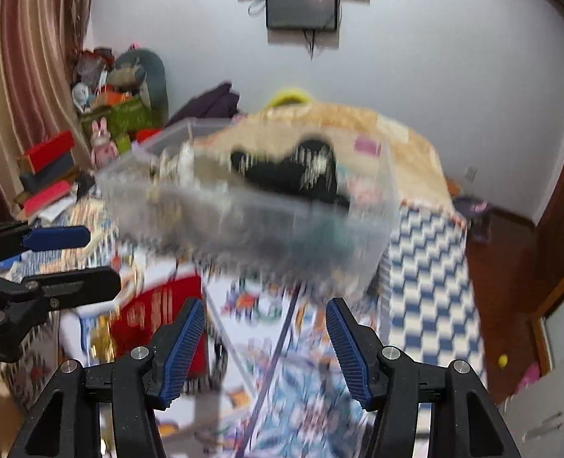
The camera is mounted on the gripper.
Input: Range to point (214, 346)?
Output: 15.3 cm
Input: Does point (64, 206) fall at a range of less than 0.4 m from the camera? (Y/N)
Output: N
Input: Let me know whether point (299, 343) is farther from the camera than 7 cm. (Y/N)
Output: Y
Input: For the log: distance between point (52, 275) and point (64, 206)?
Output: 84.9 cm
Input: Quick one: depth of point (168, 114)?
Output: 164.3 cm
